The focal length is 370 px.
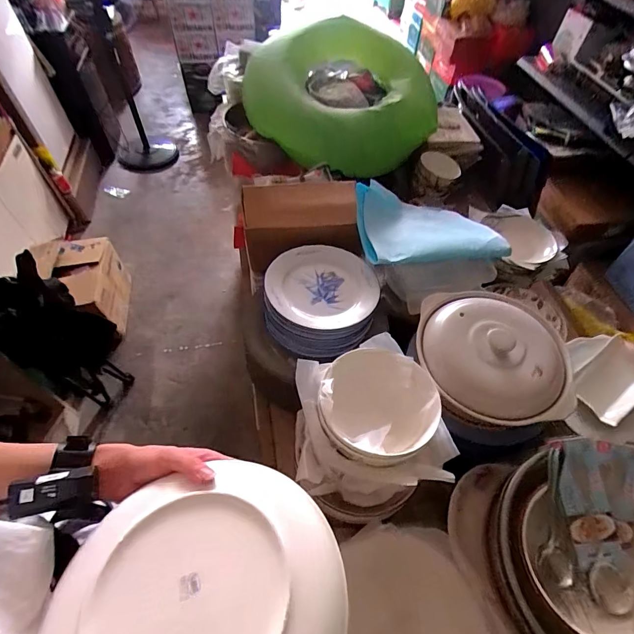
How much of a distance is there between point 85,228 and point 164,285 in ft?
2.258

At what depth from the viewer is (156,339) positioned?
5.892 feet

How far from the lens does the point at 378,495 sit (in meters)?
0.483

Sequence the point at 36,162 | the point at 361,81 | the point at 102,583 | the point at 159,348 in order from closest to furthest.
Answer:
1. the point at 102,583
2. the point at 361,81
3. the point at 159,348
4. the point at 36,162

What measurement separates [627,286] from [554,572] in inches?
61.12

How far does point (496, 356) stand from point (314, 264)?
13.96 inches

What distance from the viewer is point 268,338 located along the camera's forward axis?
0.687 m

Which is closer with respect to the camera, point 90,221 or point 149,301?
point 149,301

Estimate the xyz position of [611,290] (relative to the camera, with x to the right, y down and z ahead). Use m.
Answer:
(1.287, -0.115, 1.593)

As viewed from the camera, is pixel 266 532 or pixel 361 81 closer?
pixel 266 532

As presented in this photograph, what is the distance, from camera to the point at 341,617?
29.6 cm

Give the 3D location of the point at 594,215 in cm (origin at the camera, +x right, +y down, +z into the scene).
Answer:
(130.0, -47.5, 171.7)

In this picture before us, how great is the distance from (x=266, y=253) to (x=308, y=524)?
1.815 ft

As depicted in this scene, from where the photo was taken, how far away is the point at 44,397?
1.391 meters

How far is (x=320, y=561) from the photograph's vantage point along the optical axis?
318mm

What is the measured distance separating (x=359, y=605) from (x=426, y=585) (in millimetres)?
98

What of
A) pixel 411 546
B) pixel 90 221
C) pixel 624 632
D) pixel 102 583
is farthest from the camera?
pixel 90 221

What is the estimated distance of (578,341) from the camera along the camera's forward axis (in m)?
0.735

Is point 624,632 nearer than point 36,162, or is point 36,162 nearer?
point 624,632

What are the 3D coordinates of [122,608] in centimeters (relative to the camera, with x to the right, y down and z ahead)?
(-15.4, 23.0, 29.4)

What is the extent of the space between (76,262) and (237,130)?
116.0 centimetres

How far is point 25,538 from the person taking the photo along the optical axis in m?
0.317

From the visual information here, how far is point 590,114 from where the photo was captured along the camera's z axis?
194.9 cm
